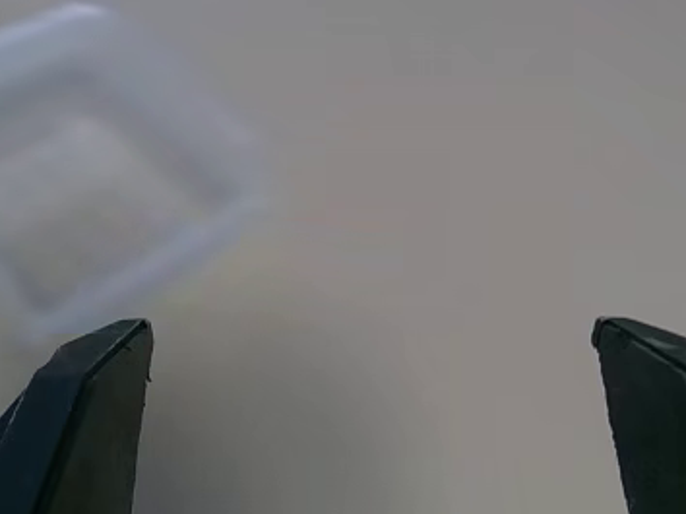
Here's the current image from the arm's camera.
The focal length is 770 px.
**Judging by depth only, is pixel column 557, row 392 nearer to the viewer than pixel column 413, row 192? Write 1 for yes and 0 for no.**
1

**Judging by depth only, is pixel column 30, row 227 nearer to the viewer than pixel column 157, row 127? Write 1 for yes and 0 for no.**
1

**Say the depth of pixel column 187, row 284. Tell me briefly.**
It's 27.0 cm away.

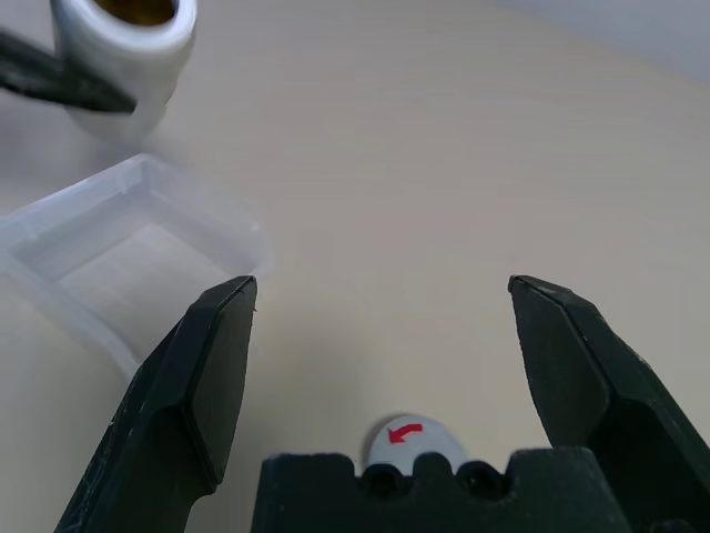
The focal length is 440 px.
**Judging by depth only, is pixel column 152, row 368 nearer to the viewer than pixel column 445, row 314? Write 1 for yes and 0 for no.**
1

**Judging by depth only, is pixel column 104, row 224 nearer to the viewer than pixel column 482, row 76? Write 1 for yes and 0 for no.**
1

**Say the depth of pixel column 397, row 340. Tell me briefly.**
It's 24.9 cm away.

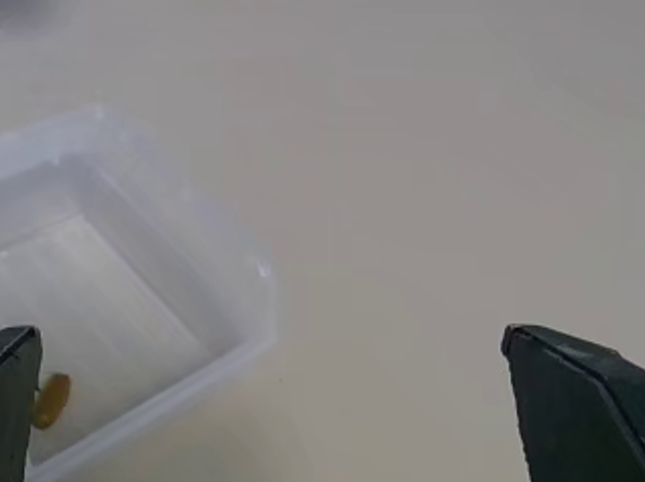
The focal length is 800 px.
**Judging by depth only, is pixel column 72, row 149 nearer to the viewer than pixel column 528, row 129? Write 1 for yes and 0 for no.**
1

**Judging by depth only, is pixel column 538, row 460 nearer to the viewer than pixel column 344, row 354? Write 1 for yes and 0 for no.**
1

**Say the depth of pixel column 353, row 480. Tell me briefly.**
It's 25.5 cm away.

